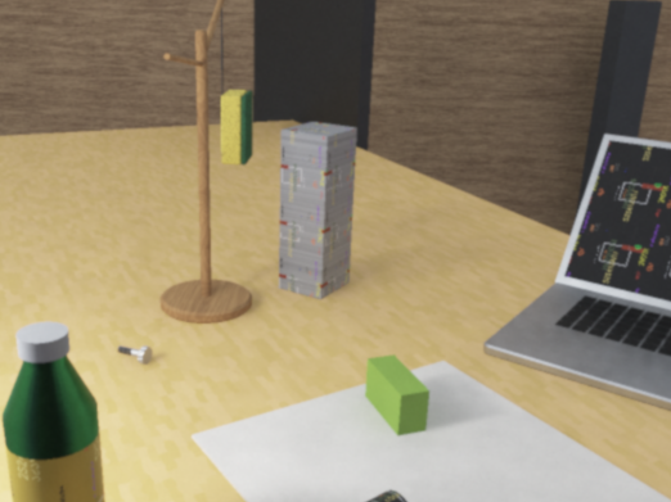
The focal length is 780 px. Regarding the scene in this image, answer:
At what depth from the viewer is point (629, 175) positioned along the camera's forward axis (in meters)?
1.050

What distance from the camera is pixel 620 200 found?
104.3 centimetres

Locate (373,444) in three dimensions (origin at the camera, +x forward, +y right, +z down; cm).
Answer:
(67.8, 3.3, 16.9)

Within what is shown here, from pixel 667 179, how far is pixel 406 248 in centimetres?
37.1

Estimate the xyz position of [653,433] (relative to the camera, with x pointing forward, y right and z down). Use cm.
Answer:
(72.2, 29.2, 16.8)

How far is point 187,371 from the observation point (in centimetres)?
79.3

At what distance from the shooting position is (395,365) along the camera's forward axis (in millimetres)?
732

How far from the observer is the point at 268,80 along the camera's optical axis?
2341mm

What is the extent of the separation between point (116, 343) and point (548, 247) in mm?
689

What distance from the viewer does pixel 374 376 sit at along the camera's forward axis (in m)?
0.731

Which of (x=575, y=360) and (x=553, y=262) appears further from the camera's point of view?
(x=553, y=262)

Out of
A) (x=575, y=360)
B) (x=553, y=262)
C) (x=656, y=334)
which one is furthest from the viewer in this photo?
(x=553, y=262)

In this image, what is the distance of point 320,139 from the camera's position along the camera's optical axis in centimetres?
92.1

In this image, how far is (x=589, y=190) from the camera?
106.7cm

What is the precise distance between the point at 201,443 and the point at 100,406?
0.391 feet

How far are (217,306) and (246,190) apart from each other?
0.575 metres
